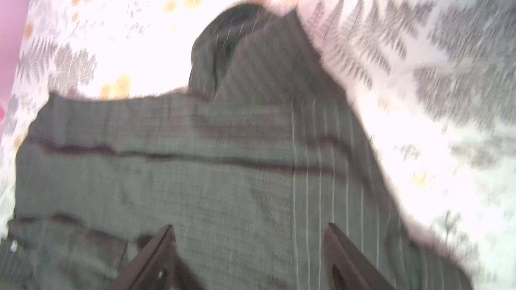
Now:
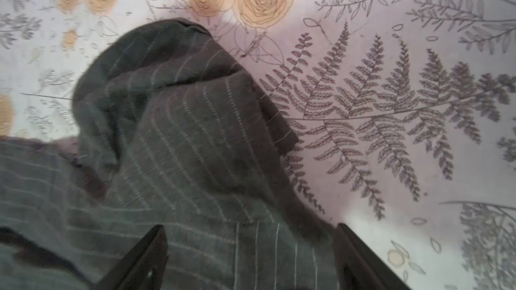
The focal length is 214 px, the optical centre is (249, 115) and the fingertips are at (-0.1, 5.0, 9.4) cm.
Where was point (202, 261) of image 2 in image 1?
[271, 127]
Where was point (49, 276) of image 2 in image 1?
[169, 167]
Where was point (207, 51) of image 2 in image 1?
[267, 16]
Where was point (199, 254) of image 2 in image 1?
[270, 122]
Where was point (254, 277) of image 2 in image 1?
[302, 128]
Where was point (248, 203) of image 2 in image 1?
[296, 89]
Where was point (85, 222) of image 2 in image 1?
[199, 120]
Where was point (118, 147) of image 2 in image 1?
[216, 76]
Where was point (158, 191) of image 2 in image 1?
[245, 89]
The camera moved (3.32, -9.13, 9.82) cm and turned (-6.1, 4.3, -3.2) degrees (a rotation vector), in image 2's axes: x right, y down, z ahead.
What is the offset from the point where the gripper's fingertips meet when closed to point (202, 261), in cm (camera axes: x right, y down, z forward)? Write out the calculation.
Match in image 1: (271, 127)
Lens distortion: small
Corrected for the turn = (271, 127) rotated by (6.1, -4.3, 3.2) degrees = (255, 105)
Disparity in y = 105 − 261 = -156 px
Pixels from centre = 105 − 115 = -10 px
Depth = (focal length × move down − pixels from centre × move ahead) / disparity = (214 × (-9.13) − (-10) × 9.82) / (-156) = (-1953.82 − (-98.2)) / (-156) = -1855.62 / (-156) = 11.9 cm
Right of the camera ≈ -2.6 cm
Down from the camera ≈ 7.6 cm
Offset = (right, down, depth) − fingertips = (-2.6, 7.6, 11.9) − (-0.1, 5.0, 9.4) = (-2.5, 2.6, 2.5) cm
Is that point where the fingertips would close? no
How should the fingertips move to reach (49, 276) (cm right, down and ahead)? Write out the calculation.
Match in image 1: (169, 167)
Lens distortion: small
Corrected for the turn = (169, 167) rotated by (6.1, -4.3, 3.2) degrees = (150, 140)
Disparity in y = 140 − 276 = -136 px
Pixels from centre = 140 − 115 = 25 px
Depth = (focal length × move down − pixels from centre × move ahead) / disparity = (214 × (-9.13) − 25 × 9.82) / (-136) = (-1953.82 − 245.5) / (-136) = -2199.32 / (-136) = 16.2 cm
Right of the camera ≈ -15.2 cm
Down from the camera ≈ 11.4 cm
Offset = (right, down, depth) − fingertips = (-15.2, 11.4, 16.2) − (-0.1, 5.0, 9.4) = (-15.1, 6.4, 6.8) cm
Is that point where the fingertips would close? no
